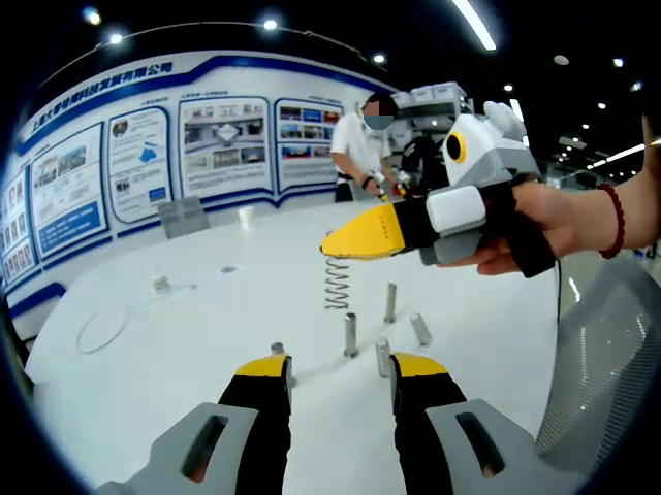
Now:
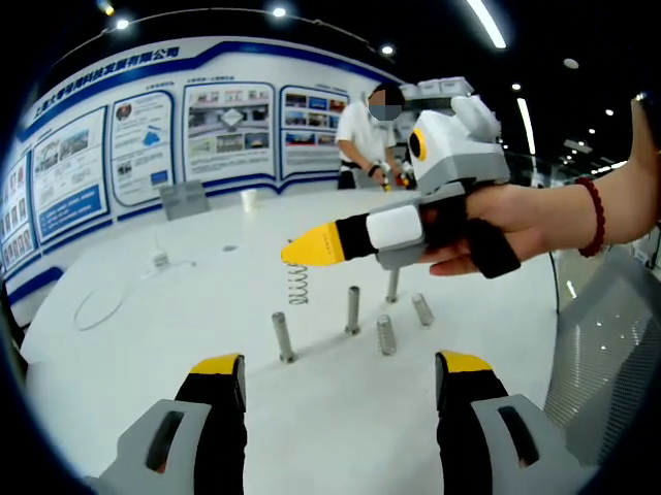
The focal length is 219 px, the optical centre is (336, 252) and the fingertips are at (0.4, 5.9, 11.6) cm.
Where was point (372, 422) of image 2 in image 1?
[369, 442]
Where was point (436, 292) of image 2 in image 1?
[433, 312]
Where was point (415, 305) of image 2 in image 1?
[413, 325]
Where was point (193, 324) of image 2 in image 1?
[196, 350]
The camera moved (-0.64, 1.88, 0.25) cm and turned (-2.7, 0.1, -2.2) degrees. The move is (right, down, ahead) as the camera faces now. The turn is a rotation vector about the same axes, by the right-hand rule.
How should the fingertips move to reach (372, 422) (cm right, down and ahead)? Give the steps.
Match in image 1: (369, 442)
Lens distortion: significant, but it mostly cancels in the depth
Corrected for the turn = (369, 442) rotated by (2.7, -0.1, 2.2) degrees = (361, 426)
Disparity in x = 361 - 372 = -11 px
Pixels from centre = 361 - 336 = 25 px
Depth = (focal length * move right - pixels from centre * move ahead) / disparity = (219 * (-0.64) - 25 * 0.25) / (-11) = (-140.16 - 6.25) / (-11) = -146.41 / (-11) = 13.3 cm
Right of the camera ≈ 2.8 cm
Down from the camera ≈ 13.4 cm
From the fingertips = (right, down, depth) - fingertips = (2.8, 13.4, 13.3) - (0.4, 5.9, 11.6) = (2.4, 7.5, 1.7) cm
If I closed now, would that point be between the fingertips? no
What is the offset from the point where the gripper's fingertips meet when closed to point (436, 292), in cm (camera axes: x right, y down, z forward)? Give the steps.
Match in image 1: (433, 312)
Lens distortion: too large to triangulate
Estimated depth ≈ 30.5 cm
Right of the camera ≈ 15.2 cm
Down from the camera ≈ 6.0 cm
From the fingertips = (right, down, depth) - fingertips = (15.2, 6.0, 30.5) - (0.4, 5.9, 11.6) = (14.8, 0.1, 18.9) cm
If I closed now, would that point be between the fingertips? no
